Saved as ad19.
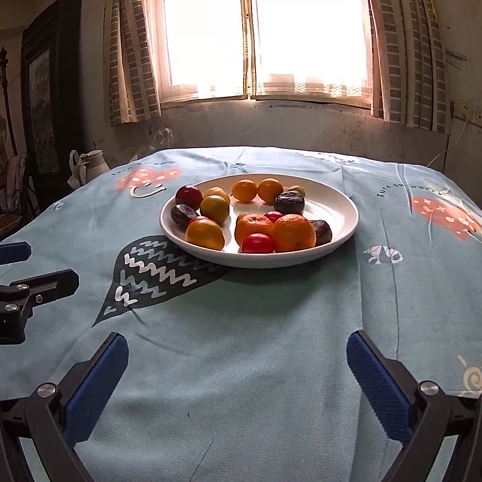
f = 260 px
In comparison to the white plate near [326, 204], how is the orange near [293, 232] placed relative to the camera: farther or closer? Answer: closer
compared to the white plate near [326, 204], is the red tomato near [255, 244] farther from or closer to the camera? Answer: closer
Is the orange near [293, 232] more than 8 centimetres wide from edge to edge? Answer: nope
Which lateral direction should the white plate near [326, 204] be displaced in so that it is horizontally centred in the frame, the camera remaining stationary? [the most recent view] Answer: left
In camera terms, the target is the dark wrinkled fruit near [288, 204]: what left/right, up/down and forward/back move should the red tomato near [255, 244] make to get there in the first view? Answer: right by 5.1 centimetres / up by 6.0 centimetres / forward by 9.8 centimetres
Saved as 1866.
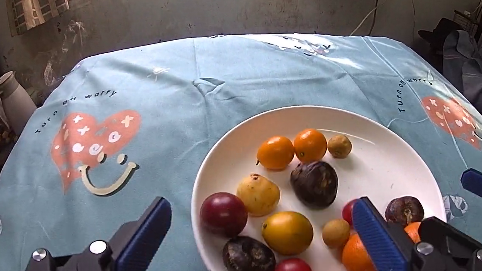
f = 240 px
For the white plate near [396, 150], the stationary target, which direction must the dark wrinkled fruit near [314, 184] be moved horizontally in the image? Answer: right
